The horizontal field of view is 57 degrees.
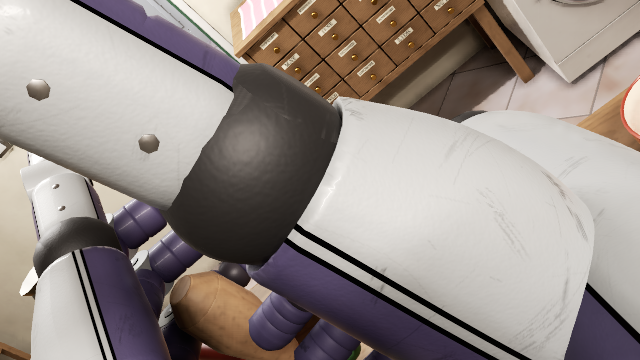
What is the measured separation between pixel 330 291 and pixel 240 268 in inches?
7.64

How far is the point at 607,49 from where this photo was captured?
201.2cm

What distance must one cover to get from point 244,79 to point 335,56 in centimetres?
202.0

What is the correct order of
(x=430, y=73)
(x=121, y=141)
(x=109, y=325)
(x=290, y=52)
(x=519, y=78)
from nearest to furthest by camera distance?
(x=121, y=141) → (x=109, y=325) → (x=290, y=52) → (x=519, y=78) → (x=430, y=73)

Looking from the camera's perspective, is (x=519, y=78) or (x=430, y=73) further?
(x=430, y=73)

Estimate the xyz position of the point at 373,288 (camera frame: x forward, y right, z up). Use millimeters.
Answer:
(67, 6, -12)

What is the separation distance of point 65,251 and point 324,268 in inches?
4.60

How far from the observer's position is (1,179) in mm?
2550

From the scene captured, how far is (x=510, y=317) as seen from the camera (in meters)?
0.068

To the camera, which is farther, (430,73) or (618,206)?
(430,73)

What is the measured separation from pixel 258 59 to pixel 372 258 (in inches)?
78.48

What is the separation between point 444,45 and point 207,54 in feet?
8.445

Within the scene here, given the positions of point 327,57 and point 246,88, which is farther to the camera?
point 327,57

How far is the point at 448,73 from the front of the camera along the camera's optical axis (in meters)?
2.602

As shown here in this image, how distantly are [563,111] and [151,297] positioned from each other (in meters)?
2.035

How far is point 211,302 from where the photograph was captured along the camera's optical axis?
212mm

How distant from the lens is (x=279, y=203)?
0.210 ft

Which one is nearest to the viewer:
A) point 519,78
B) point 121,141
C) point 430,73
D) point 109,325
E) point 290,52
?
point 121,141

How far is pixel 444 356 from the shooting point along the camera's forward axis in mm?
71

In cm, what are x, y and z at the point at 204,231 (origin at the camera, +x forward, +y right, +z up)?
(6.6, -1.3, -0.6)

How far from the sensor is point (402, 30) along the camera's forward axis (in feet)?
6.648

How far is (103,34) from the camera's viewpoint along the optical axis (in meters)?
0.059

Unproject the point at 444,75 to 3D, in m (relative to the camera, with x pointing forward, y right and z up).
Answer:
(2.604, 0.546, 0.458)
